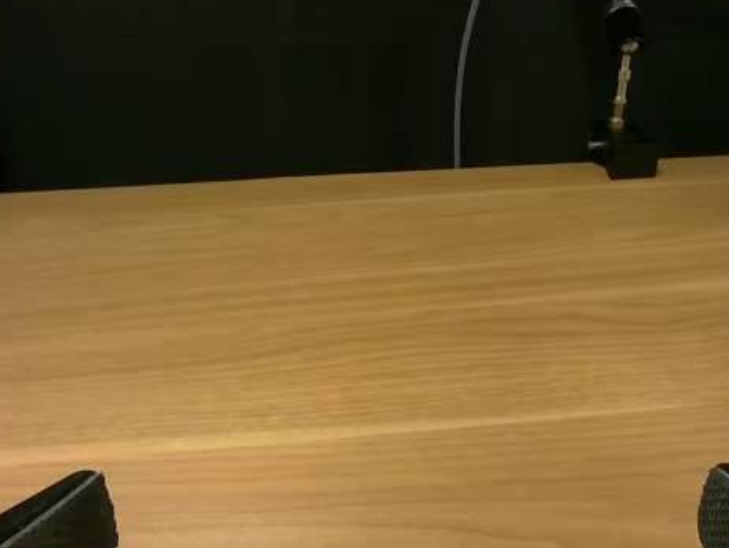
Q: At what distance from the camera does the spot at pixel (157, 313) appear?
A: 41 centimetres
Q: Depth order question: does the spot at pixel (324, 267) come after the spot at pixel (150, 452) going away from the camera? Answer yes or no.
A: yes
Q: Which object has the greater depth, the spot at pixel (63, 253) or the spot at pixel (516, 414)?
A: the spot at pixel (63, 253)
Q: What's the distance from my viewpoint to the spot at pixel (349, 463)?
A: 29 centimetres
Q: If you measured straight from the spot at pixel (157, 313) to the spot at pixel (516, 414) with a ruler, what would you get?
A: 24 centimetres
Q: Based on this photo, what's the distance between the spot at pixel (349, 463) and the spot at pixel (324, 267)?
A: 19 centimetres
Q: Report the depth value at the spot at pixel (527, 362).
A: 35 centimetres
